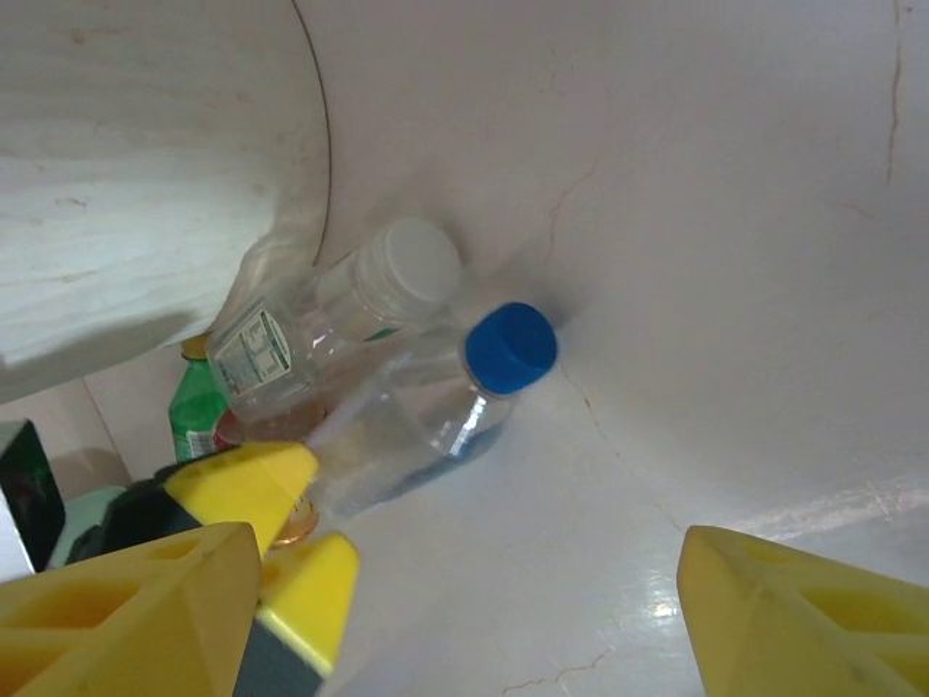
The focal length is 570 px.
As the image shows it, is the white printed label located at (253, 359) left or right of the blue cap located at (511, 349)?
(a) right
(b) left
Answer: b
Does the blue cap located at (511, 349) span more than 8 cm in width?
(a) No
(b) Yes
Answer: a
